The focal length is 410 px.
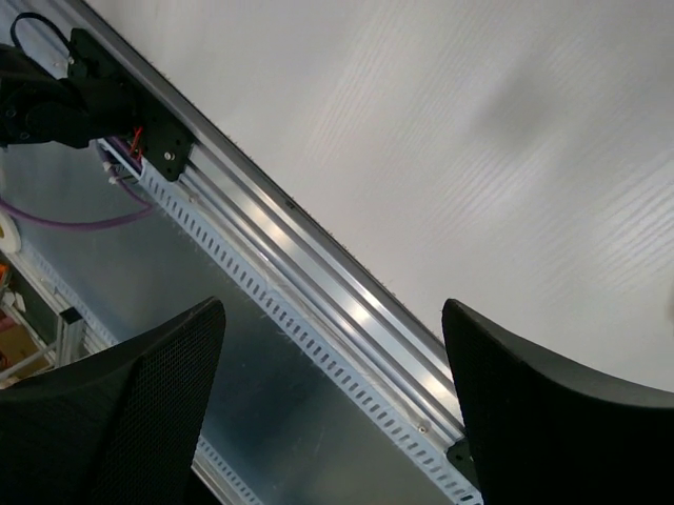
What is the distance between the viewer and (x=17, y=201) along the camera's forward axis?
717mm

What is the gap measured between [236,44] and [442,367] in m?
0.35

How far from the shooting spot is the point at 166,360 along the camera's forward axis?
93 mm

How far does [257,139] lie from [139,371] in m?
0.34

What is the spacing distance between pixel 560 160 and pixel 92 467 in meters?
0.29

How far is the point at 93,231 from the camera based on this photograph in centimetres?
62.0

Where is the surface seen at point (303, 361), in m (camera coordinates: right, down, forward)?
(-0.040, 0.126, 0.477)

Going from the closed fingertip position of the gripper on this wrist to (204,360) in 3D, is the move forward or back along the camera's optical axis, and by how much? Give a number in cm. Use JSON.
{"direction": "back", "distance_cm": 3.1}

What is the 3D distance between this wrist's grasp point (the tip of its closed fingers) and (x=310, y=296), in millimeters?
287

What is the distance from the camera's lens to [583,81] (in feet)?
0.81

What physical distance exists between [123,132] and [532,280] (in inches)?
17.07

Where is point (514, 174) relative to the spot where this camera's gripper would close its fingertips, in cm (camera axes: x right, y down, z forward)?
(12.6, -7.3, 13.8)

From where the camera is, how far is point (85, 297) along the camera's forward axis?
0.71 metres

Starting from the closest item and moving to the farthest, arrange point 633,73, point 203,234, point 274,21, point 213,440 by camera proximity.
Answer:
point 633,73
point 274,21
point 203,234
point 213,440

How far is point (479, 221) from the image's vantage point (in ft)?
1.02

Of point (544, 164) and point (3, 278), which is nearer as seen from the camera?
point (544, 164)

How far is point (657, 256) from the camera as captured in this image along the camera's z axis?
0.26m

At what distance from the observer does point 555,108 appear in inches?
10.24

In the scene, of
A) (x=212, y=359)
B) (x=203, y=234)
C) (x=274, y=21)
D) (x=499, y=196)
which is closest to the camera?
(x=212, y=359)

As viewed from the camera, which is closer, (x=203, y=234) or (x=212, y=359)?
(x=212, y=359)

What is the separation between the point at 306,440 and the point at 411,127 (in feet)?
1.35

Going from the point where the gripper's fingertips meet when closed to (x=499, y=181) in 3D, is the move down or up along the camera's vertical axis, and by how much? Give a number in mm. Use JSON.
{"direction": "up", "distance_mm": 69}

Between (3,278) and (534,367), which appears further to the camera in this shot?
(3,278)

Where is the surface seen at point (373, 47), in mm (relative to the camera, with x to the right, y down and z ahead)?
(26, -152, 305)

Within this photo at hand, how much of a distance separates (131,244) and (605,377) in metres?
0.61

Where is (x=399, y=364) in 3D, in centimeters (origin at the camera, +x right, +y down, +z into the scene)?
(6.0, 11.1, 40.6)

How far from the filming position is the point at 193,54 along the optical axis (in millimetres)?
396
